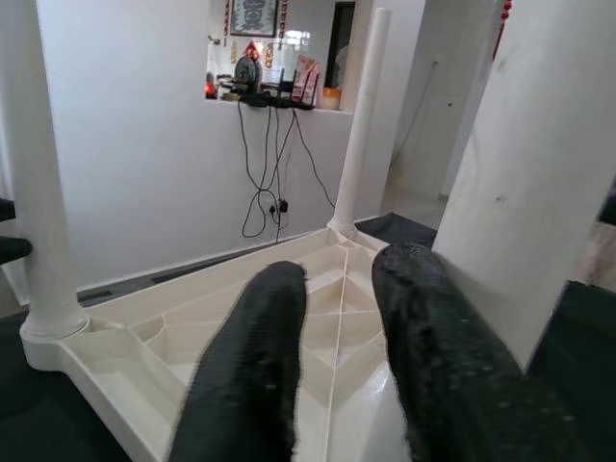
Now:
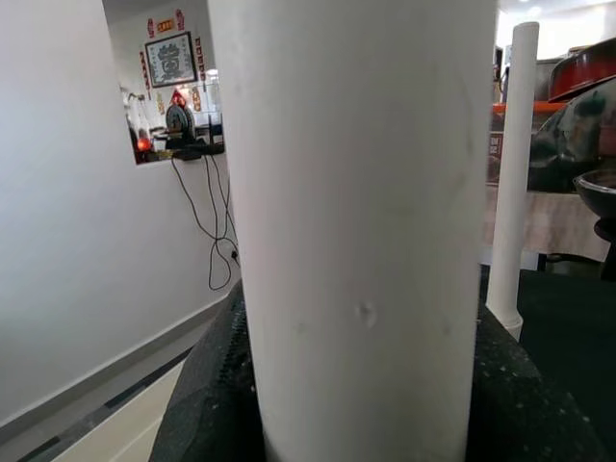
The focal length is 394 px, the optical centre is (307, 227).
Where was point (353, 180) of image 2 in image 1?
out of view
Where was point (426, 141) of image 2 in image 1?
out of view
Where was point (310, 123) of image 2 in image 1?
out of view
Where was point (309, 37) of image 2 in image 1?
out of view
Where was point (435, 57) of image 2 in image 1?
out of view
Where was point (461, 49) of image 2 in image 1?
out of view
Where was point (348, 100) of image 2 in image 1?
out of view
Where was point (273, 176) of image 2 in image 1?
out of view
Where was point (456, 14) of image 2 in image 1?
out of view
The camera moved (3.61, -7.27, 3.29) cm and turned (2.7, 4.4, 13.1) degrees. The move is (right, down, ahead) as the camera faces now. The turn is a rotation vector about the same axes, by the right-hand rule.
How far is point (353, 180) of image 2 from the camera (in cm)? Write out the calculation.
Same point in image 1: out of view, so can't triangulate
Estimated depth ≈ 5.4 cm
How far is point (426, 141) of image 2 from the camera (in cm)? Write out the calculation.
Same point in image 1: out of view, so can't triangulate
Estimated depth ≈ 5.4 cm
